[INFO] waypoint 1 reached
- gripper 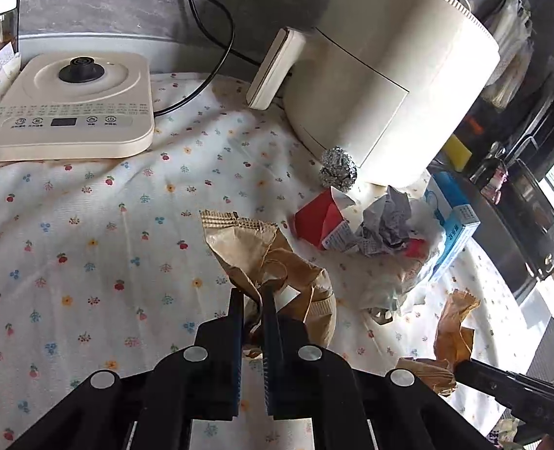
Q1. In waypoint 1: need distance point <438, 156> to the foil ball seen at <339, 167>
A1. Approximately 43.7 cm.

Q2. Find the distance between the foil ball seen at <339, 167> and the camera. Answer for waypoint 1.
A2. Approximately 30.5 cm.

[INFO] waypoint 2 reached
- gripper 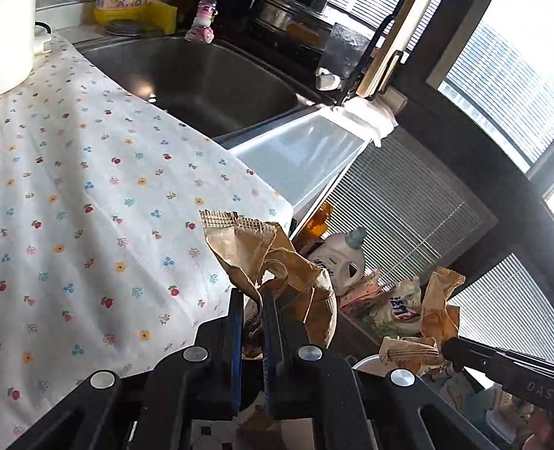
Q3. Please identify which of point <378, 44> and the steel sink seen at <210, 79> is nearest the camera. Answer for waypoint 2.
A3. Point <378, 44>.

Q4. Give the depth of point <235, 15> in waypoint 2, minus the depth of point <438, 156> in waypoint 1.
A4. -10.1 cm.

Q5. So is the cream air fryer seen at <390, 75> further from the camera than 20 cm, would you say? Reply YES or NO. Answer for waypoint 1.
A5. YES.

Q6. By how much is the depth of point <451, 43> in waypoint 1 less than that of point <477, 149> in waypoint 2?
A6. 37.1 cm.

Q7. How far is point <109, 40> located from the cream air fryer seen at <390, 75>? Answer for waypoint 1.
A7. Approximately 36.4 cm.

